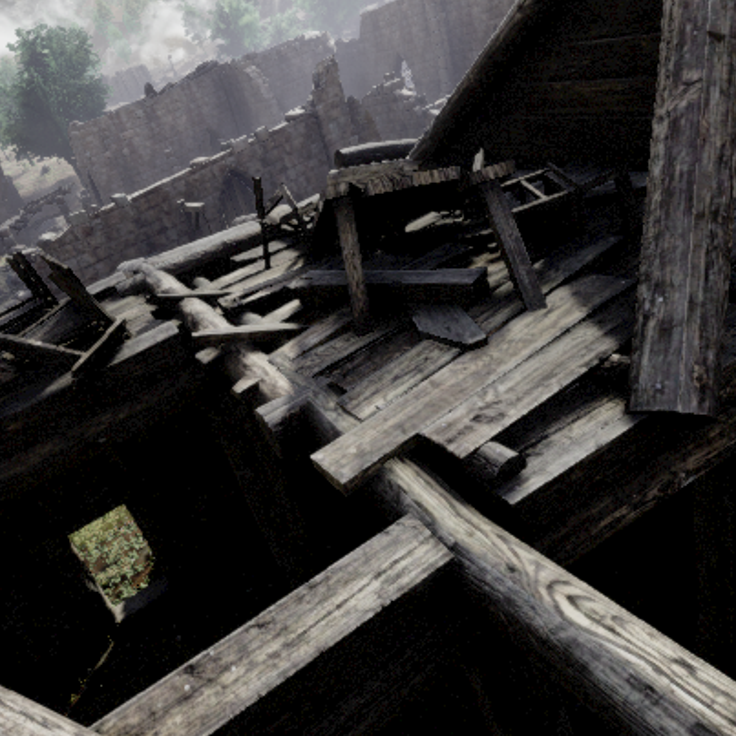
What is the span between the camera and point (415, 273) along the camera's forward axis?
16.3ft

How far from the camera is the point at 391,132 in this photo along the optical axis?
27.9 meters

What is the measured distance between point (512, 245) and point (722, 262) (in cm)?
143

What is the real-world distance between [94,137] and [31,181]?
30538 millimetres

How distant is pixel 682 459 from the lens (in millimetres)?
3716

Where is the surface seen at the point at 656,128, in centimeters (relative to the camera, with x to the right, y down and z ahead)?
(169, -141, 374)

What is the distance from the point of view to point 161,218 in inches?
753

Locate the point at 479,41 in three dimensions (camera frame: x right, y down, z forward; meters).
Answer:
(5.93, -17.80, 33.85)

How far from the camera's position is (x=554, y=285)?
4460 mm

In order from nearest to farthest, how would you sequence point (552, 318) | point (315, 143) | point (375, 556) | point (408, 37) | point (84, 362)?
1. point (375, 556)
2. point (552, 318)
3. point (84, 362)
4. point (315, 143)
5. point (408, 37)

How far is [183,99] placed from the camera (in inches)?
1458

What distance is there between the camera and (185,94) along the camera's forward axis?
37.0m

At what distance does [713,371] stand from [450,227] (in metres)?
3.24

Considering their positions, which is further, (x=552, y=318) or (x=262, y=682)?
(x=552, y=318)

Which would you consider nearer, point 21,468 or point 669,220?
point 669,220

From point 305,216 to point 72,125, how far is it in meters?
33.8

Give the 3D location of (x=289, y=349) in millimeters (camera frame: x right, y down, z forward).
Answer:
(-683, -149, 4975)

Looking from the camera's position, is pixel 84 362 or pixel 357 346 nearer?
pixel 357 346

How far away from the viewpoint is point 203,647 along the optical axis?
9186mm

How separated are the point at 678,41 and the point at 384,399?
8.93 ft

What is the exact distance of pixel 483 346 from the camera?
4110 mm

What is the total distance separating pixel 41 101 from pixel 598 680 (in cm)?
5455

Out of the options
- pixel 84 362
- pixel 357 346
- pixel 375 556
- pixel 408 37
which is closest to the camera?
pixel 375 556
